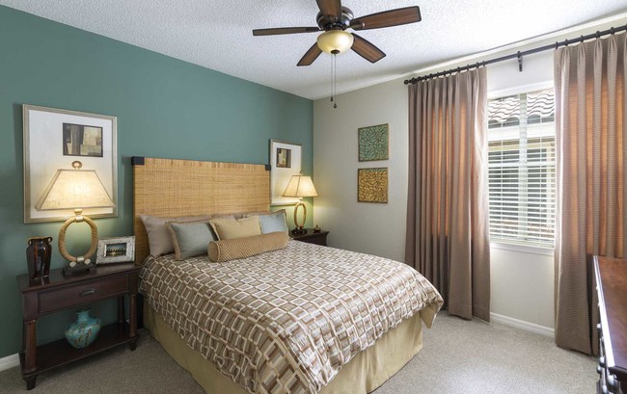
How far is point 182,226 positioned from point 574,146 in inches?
135

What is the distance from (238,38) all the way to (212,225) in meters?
1.75

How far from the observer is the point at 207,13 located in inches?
91.0

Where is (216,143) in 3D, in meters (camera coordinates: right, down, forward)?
(-1.13, -0.63, 3.46)

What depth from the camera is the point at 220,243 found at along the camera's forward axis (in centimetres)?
250

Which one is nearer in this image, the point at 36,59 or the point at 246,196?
the point at 36,59

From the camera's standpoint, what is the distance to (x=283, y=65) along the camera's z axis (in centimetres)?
326

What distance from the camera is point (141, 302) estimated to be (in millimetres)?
2838

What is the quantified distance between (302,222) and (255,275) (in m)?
2.36

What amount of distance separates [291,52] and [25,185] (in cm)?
251

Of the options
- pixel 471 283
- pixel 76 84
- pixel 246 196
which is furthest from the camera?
pixel 246 196

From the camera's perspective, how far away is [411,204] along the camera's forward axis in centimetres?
347

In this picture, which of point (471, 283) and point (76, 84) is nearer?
point (76, 84)

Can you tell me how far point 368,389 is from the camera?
6.42ft

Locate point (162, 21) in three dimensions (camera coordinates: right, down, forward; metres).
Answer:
(-1.24, -1.44, 2.42)

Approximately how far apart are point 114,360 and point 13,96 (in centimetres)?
217

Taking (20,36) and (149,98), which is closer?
(20,36)

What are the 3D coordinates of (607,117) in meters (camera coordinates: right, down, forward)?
(2.33, -0.63, 2.34)

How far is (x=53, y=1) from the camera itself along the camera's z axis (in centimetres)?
215

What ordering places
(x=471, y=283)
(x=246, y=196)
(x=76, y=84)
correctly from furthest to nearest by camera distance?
(x=246, y=196) > (x=471, y=283) > (x=76, y=84)

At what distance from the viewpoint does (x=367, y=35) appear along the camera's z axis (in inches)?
103

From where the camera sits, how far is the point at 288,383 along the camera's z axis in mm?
1362

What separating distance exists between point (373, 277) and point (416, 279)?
456mm
